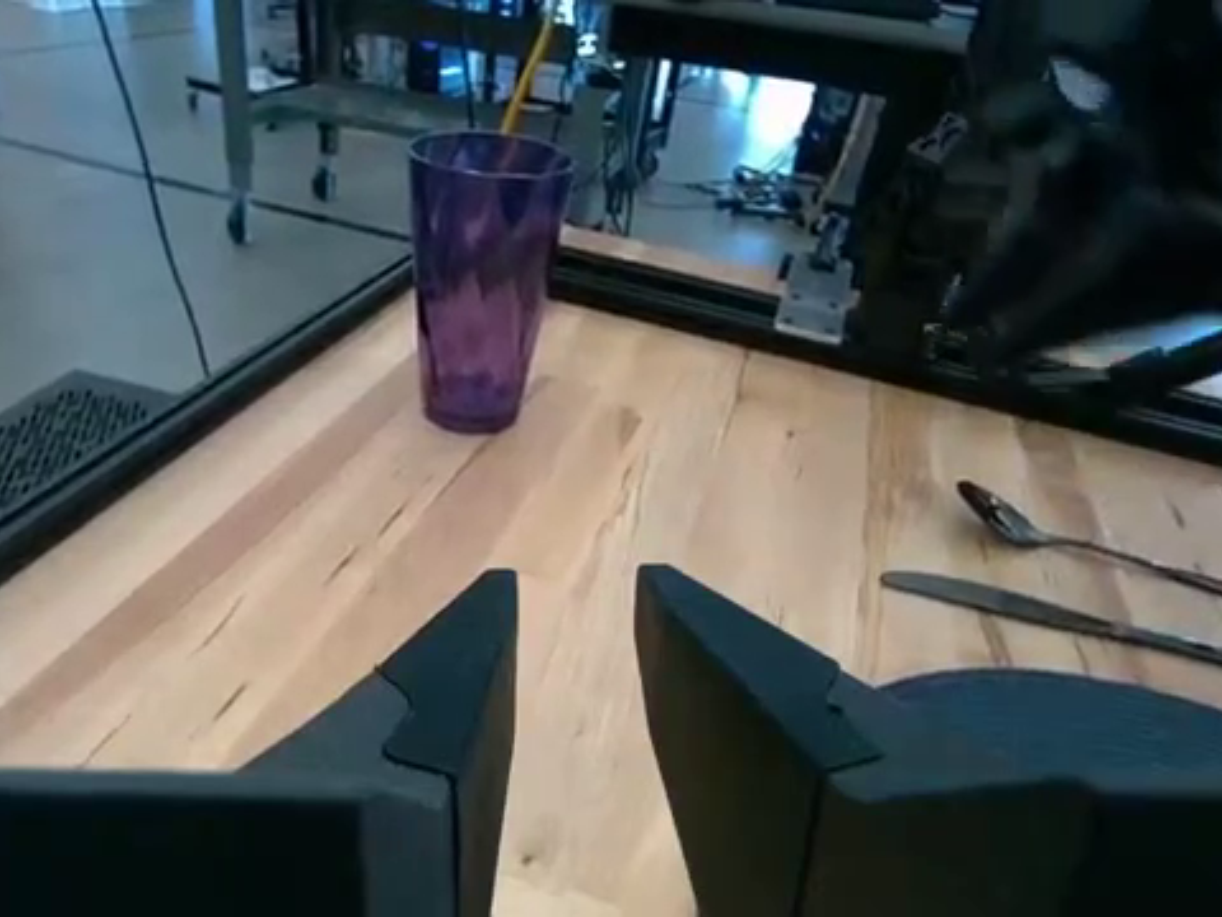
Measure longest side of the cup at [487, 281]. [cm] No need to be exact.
17 centimetres
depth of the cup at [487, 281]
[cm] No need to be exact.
44 centimetres
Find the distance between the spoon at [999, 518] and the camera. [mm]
459 millimetres
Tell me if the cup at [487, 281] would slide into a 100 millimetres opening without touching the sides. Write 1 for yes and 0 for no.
1
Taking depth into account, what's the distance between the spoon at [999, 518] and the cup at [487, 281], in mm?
314 millimetres
